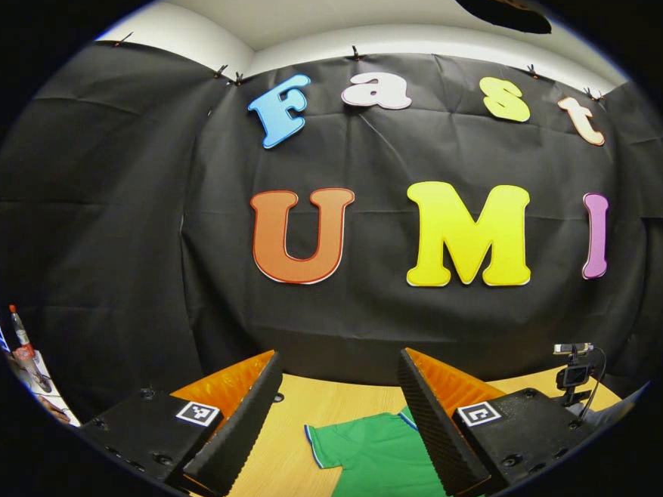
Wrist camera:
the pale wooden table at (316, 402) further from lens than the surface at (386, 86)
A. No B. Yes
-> A
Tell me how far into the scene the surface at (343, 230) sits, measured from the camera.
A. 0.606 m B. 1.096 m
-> A
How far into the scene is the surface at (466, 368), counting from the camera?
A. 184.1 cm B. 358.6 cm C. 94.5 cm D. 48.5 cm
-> D
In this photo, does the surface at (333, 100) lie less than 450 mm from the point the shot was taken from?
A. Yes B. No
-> B
